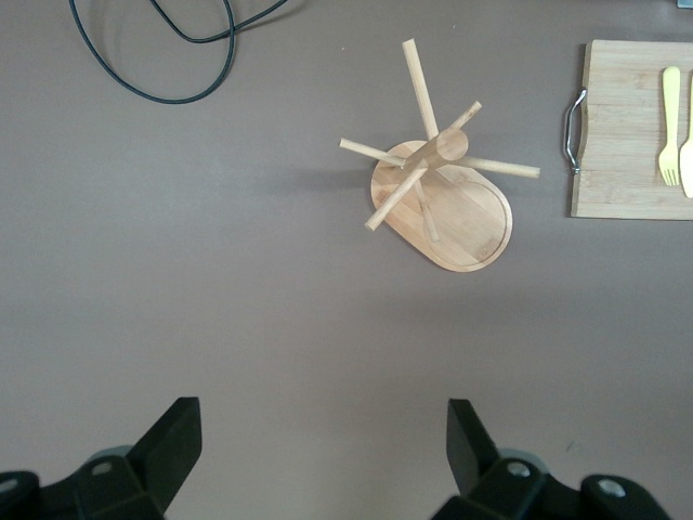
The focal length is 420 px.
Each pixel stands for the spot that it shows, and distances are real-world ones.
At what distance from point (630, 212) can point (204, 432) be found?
0.709 meters

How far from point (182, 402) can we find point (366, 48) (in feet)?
1.818

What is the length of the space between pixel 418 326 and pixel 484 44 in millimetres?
407

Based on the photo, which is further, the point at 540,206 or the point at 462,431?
the point at 540,206

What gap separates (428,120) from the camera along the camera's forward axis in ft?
1.108

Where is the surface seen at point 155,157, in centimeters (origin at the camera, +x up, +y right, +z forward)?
(15.0, -27.3, 58.6)

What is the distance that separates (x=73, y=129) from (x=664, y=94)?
816mm

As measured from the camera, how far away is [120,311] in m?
0.613

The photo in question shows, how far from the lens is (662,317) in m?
0.630

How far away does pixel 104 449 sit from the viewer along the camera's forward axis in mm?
640

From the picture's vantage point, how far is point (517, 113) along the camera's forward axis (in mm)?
588

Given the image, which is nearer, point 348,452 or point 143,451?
point 143,451

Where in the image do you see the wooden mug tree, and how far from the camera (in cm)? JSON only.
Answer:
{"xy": [440, 185], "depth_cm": 59.1}

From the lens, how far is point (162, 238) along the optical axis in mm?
601

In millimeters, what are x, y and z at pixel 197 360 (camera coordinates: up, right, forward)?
(-143, -227, 625)

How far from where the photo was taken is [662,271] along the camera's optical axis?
2.036 ft

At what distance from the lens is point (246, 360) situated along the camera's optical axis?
0.626m
